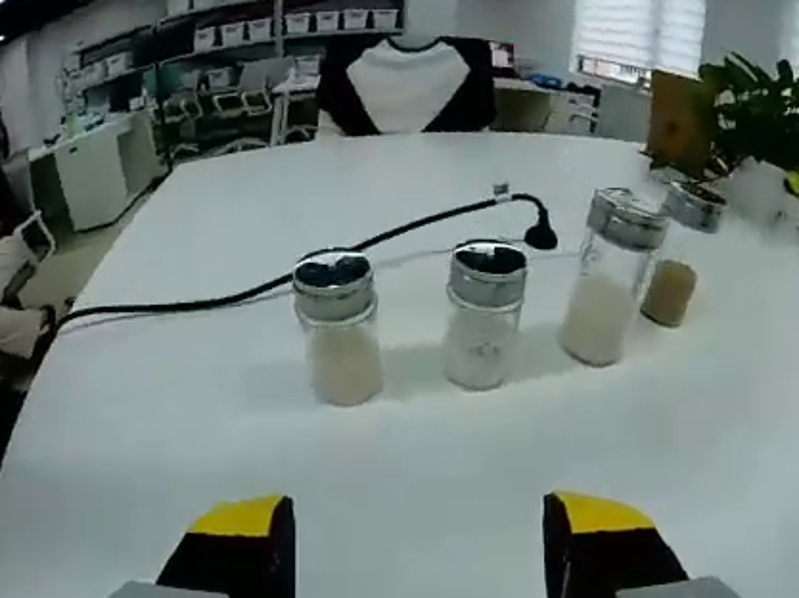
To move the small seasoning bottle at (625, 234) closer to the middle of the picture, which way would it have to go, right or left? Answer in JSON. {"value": "left"}
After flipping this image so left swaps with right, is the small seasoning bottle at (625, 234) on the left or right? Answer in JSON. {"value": "left"}
